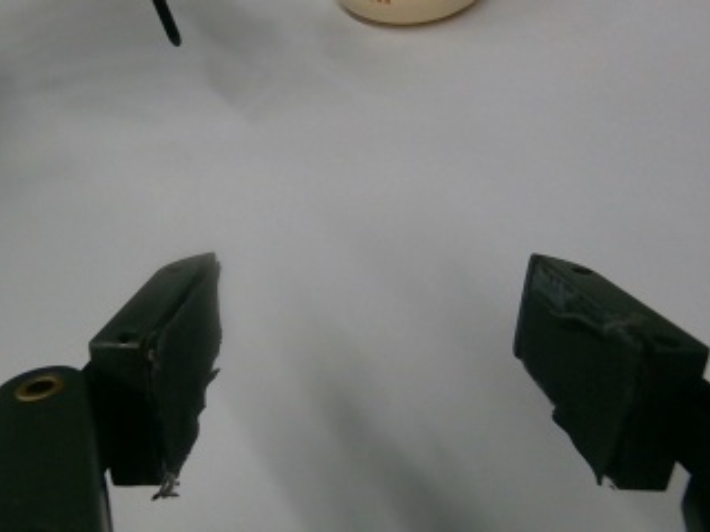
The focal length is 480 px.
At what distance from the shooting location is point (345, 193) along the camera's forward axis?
22.4 cm

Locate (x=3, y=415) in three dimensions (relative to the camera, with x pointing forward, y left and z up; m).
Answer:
(0.058, 0.045, -0.019)

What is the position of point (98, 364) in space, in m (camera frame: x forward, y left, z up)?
(0.065, 0.036, -0.014)

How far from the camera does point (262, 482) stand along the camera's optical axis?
0.157 metres

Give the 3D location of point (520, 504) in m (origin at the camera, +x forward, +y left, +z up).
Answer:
(0.148, -0.050, -0.072)

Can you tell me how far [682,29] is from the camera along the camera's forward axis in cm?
26.9

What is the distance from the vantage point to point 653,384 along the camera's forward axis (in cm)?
7.0

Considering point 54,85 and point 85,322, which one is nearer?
point 85,322

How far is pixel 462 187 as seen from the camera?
0.220 m

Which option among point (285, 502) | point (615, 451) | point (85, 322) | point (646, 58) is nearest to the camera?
point (615, 451)

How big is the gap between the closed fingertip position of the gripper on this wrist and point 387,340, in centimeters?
7.3

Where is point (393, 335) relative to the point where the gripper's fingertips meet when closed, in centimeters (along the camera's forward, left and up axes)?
(7.0, -1.3, -2.0)

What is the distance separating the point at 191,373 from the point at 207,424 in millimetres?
101

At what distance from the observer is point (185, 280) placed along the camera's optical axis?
3.32 inches

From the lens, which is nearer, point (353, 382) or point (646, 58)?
point (353, 382)

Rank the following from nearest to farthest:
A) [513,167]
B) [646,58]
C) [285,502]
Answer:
[285,502]
[513,167]
[646,58]

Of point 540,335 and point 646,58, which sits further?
point 646,58

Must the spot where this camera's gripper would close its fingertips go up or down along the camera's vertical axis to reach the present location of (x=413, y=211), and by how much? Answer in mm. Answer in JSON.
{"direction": "up", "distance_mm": 30}

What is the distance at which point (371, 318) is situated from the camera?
187mm

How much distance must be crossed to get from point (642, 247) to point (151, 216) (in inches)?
8.39

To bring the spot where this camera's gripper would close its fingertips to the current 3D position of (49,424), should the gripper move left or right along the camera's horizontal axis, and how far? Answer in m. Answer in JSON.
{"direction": "left", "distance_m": 0.039}

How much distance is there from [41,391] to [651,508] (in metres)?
0.161

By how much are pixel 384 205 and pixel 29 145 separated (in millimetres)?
212

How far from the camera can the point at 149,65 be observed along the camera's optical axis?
30.0cm

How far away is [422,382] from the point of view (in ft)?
0.563

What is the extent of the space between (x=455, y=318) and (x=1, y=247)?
0.217 meters

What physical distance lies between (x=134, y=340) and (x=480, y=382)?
13.2 cm
